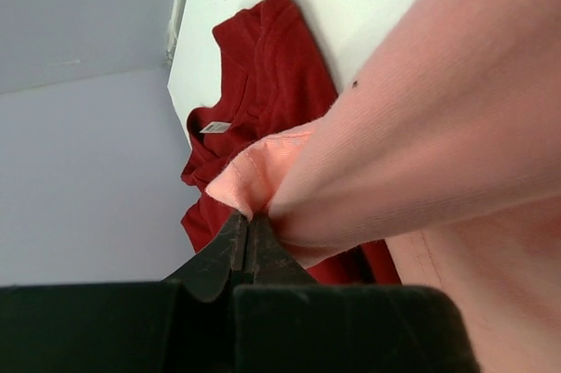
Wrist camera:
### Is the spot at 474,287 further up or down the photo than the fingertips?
In the photo, the spot at 474,287 appears further down.

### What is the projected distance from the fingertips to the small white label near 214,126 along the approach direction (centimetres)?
Estimated 12.9 centimetres.

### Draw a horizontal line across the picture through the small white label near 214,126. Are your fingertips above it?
No.

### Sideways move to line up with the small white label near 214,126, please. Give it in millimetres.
It comes to 36 millimetres to the left.

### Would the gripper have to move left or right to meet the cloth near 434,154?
I'd say right.

